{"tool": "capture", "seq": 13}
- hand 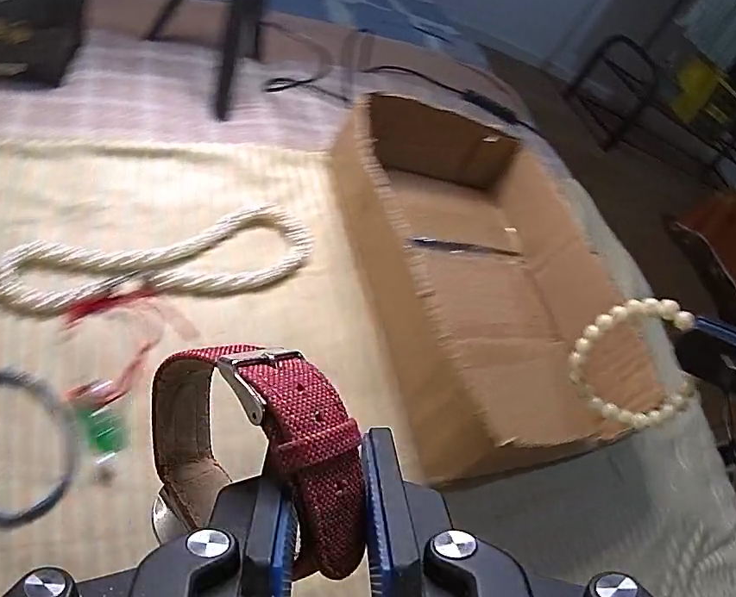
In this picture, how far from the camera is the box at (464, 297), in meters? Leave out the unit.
0.36
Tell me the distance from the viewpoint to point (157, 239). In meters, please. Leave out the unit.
0.28
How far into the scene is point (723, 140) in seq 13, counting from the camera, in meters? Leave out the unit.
2.04
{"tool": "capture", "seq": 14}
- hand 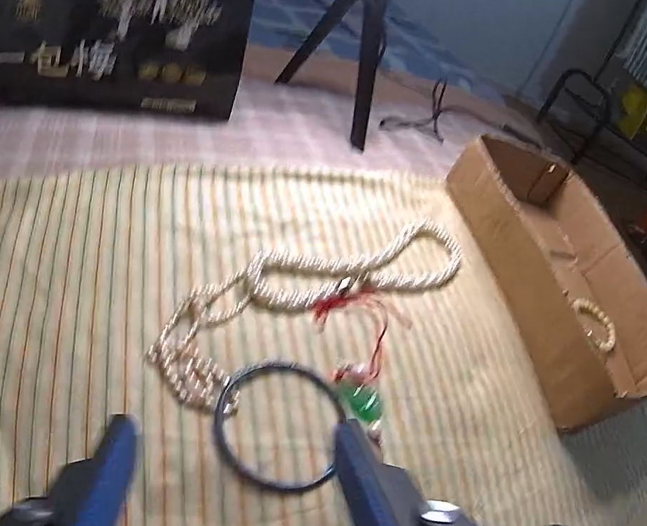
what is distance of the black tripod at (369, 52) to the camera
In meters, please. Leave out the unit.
0.38
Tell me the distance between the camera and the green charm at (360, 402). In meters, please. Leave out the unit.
0.23
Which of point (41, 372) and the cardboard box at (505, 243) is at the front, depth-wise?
point (41, 372)
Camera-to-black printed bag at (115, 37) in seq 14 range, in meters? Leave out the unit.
0.30
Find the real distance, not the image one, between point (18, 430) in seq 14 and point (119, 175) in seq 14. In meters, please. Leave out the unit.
0.19
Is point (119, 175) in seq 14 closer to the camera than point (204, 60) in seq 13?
yes
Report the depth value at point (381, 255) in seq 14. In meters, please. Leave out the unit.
0.31
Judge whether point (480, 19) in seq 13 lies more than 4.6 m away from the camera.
no
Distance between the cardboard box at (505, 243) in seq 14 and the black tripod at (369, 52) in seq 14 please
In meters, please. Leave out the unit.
0.21
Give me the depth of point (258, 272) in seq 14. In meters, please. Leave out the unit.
0.26
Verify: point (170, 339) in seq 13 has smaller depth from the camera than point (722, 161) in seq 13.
yes
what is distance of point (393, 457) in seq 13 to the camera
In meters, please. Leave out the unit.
0.11
